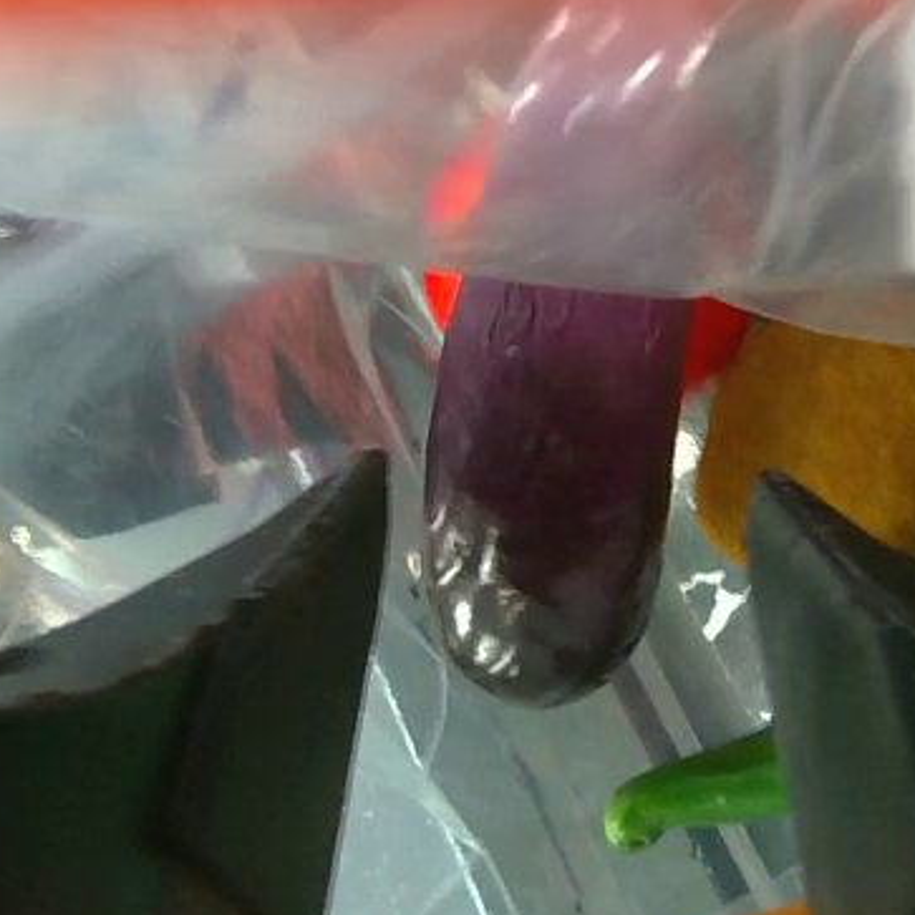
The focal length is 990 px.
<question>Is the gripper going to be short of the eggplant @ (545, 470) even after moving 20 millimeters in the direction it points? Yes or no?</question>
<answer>no</answer>
